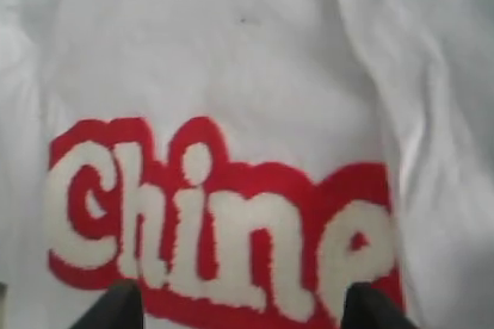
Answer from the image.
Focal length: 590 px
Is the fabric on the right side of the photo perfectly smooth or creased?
Creased
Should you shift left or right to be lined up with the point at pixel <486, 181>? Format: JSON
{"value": "right"}
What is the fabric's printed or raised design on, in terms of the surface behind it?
The lettered design is on the white fabric.
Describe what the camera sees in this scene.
A white piece of fabric, which looks like a garment, fills most of the view. It has a large red and white lettered design on it, and the dark tips of a gripper show at the bottom edge. The picture is somewhat blurry.
